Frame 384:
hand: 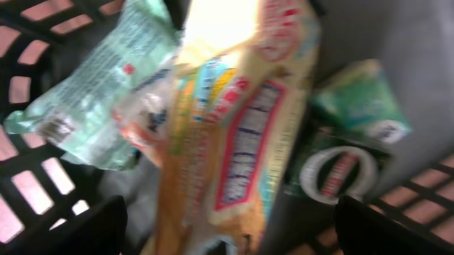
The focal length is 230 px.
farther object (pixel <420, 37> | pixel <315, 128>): pixel <420, 37>
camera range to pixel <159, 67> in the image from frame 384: 14 cm
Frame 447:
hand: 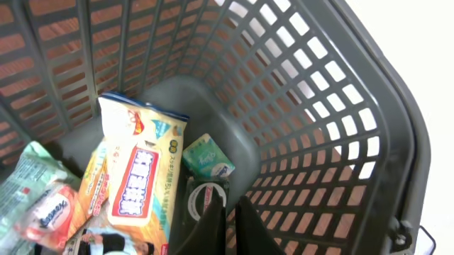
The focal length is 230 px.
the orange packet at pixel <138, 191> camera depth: 28 cm
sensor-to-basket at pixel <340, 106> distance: 29 cm
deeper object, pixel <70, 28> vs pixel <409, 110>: pixel <409, 110>
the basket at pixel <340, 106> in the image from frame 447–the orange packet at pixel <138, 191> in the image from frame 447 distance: 27 cm
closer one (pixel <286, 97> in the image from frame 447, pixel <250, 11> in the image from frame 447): pixel <250, 11> in the image from frame 447
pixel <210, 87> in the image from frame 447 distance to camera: 41 cm
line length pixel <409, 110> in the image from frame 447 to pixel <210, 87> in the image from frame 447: 29 cm
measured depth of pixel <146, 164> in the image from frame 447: 30 cm
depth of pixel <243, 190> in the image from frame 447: 39 cm
